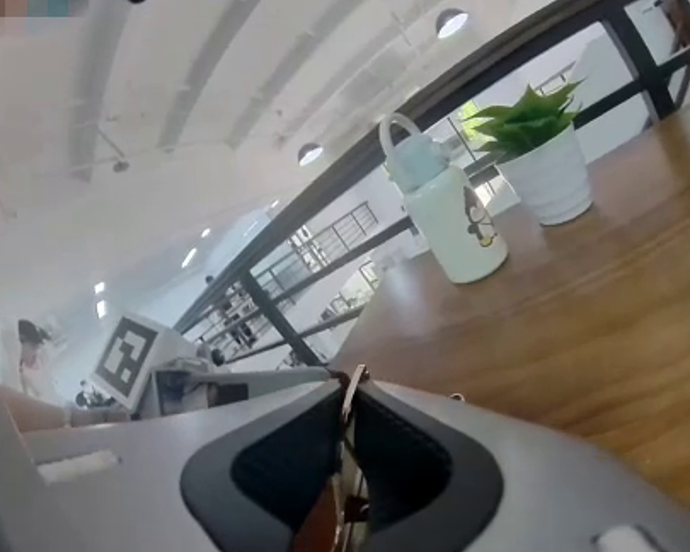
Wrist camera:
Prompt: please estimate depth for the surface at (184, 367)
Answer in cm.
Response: 16.2 centimeters

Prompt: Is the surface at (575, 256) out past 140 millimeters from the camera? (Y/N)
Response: Y

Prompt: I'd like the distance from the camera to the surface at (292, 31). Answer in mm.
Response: 2836 millimeters

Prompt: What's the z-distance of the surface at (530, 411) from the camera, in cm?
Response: 12.4 centimeters

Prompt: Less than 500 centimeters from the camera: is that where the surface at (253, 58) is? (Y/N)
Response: Y

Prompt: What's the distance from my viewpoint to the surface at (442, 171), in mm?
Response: 257 millimeters

